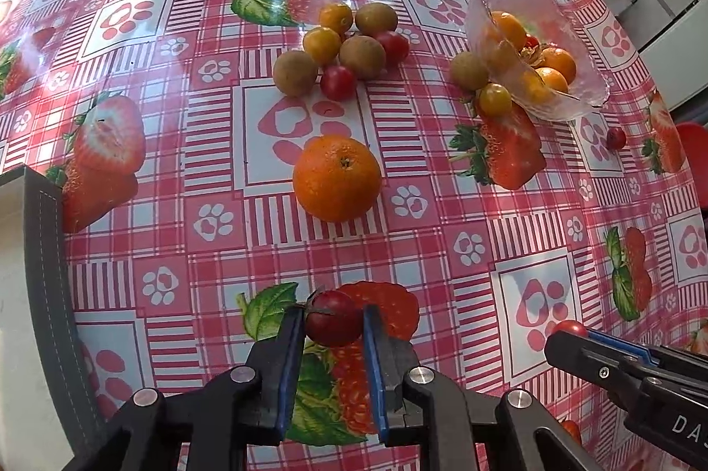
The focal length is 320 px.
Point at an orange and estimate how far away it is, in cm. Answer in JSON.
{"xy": [337, 179], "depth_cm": 12.7}
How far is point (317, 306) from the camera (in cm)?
11.6
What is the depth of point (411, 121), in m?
0.177
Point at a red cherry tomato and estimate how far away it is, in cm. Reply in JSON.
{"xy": [337, 83], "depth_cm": 15.9}
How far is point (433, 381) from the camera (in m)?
0.075
